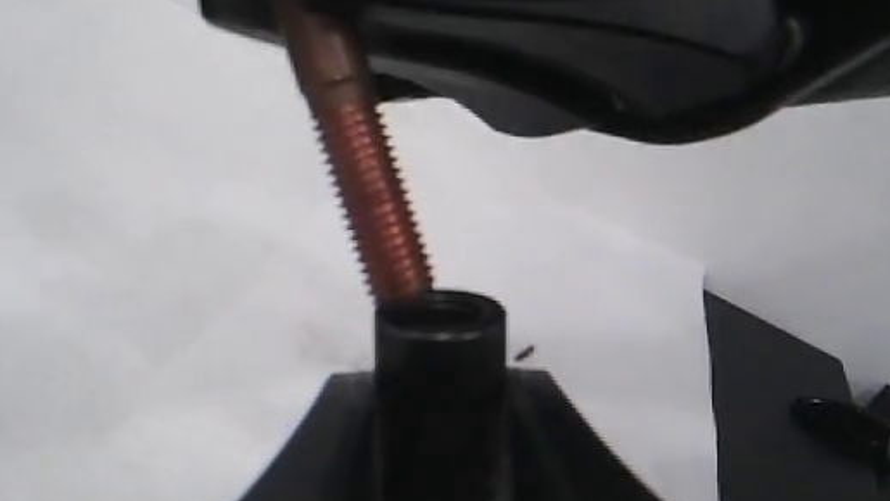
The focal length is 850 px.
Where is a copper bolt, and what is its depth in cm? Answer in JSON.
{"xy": [367, 173], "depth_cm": 11.4}
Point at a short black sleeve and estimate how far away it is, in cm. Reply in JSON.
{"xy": [443, 443], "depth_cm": 10.4}
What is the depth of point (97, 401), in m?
0.377
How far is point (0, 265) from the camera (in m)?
0.423
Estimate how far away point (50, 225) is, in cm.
45.8
